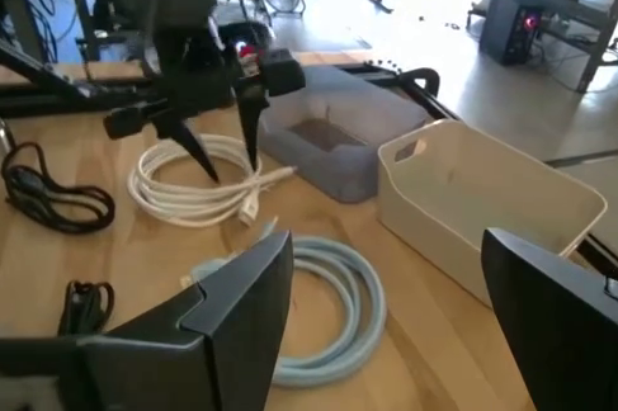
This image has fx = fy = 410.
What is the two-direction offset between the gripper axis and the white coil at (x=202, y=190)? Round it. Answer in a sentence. To center the white coil at (x=202, y=190) on the tool axis, the gripper moves 17 cm left and 11 cm down.
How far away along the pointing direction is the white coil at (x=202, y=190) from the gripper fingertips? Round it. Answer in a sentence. The along-axis distance from the fingertips to the white coil at (x=202, y=190) works out to 31 cm.
